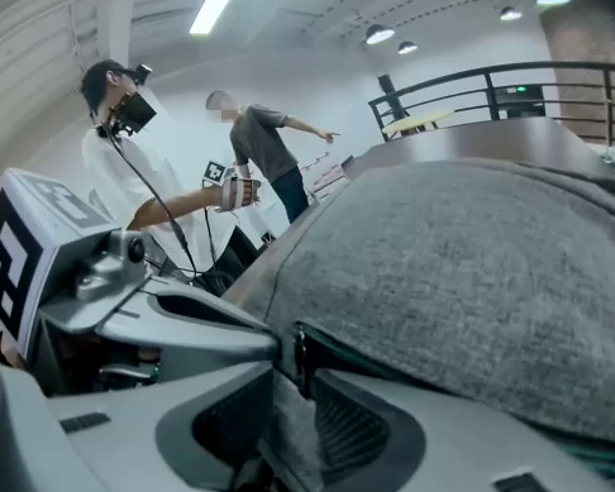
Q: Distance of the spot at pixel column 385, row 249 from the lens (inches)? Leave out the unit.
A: 3.9
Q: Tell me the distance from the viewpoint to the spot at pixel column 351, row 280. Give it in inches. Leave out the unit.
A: 3.9
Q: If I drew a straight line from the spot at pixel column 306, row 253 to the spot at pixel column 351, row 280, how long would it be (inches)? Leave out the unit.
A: 2.0
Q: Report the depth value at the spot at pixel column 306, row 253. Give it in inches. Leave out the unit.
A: 5.6
